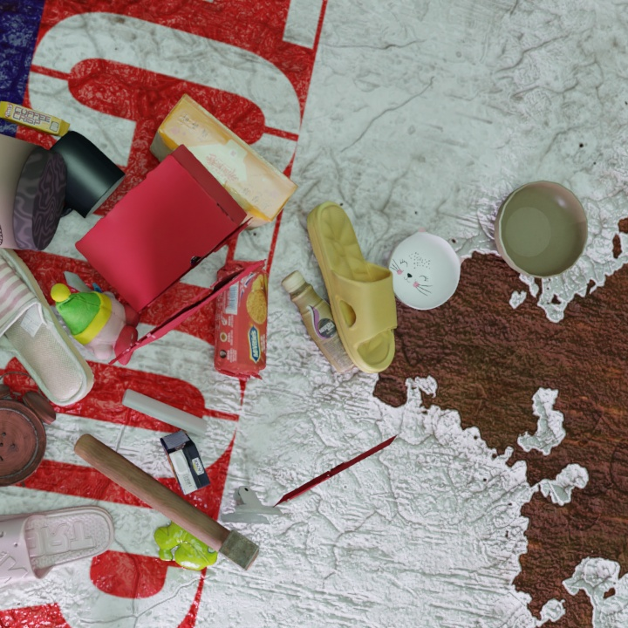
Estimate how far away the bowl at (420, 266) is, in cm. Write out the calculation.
Edge pixels: (424, 232), (424, 310)
Physical span across the view ≈ 12.1 cm
Span in pixels = 310 - 232 = 78 px
Focal length ≈ 800 px
Distance = focal length * physical span / span in pixels = 800 * 12.1 / 78 = 124.1 cm
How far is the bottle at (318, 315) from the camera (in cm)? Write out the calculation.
Edge pixels: (291, 272), (348, 372)
Physical span across the view ≈ 17.1 cm
Span in pixels = sqrt((348 - 291)^2 + (372 - 272)^2) = 115 px
Distance = focal length * physical span / span in pixels = 800 * 17.1 / 115 = 119.0 cm
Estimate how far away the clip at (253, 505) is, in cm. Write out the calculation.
Edge pixels: (222, 514), (281, 514)
Physical span across the view ≈ 8.7 cm
Span in pixels = 281 - 222 = 59 px
Distance = focal length * physical span / span in pixels = 800 * 8.7 / 59 = 118.0 cm
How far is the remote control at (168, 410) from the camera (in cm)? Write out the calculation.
Edge pixels: (123, 396), (206, 430)
Physical span across the view ≈ 13.0 cm
Span in pixels = sqrt((206 - 123)^2 + (430 - 396)^2) = 90 px
Distance = focal length * physical span / span in pixels = 800 * 13.0 / 90 = 115.6 cm
